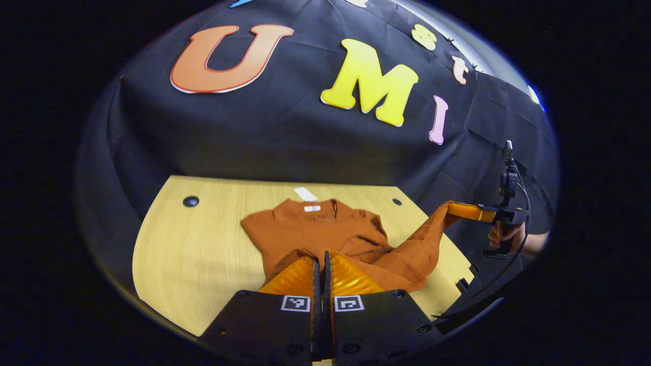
- Judging from the image, how far is pixel (397, 208) from the rust-orange garment at pixel (316, 231) in centimeters?
- 43.1 centimetres or so.
- between the wooden table at pixel (204, 243) and the white tag at pixel (304, 194) which is further from camera
- The white tag is the more distant one.
- What's the distance to pixel (450, 265) from the camera position in centimeters?
- Close to 41.8 centimetres.
- camera to the rust-orange garment at pixel (316, 231) distance pls
Answer in centimeters.
- 41.1 centimetres or so.
- distance from camera to pixel (368, 127) in centimeters?
- Maybe 51.5 centimetres.
- Give the depth of pixel (395, 157) relative to the camera. Answer in centimeters.
- Depth: 66.8 centimetres.
